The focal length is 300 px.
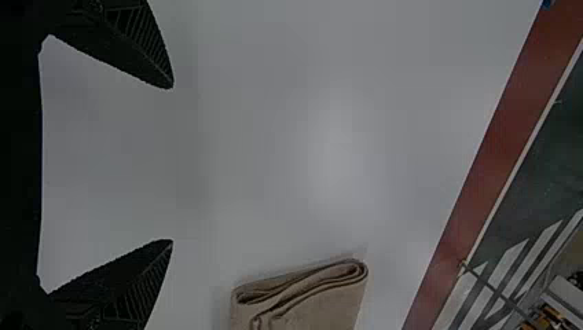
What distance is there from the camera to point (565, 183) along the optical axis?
3.63 meters

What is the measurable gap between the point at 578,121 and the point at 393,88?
3681 mm

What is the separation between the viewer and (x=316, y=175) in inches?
13.60

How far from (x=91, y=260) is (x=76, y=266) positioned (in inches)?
0.47

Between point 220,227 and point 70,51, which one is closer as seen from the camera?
point 70,51

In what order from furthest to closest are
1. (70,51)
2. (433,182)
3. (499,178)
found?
(499,178) > (433,182) > (70,51)

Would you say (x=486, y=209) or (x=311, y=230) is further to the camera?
(x=486, y=209)

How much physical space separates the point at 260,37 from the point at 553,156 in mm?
3835

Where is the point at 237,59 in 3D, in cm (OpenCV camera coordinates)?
(-4.4, -8.3, 23.9)

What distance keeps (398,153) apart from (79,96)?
0.35 metres

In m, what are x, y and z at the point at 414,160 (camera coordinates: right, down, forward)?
(0.174, -0.005, 0.422)

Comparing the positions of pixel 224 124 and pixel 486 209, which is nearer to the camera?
pixel 224 124

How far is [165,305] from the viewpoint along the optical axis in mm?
332

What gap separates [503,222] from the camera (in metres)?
3.23

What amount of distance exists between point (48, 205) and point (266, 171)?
181mm

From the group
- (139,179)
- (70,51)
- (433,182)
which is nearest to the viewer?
(70,51)

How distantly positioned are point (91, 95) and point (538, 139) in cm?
336.2

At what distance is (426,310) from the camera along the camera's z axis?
135.40 inches

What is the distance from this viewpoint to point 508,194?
2.90m

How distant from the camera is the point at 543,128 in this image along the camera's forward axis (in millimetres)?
2581

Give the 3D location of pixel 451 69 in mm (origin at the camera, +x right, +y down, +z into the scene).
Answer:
(197, -116, 365)

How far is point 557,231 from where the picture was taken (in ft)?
15.00

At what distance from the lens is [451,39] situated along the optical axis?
33.9 centimetres
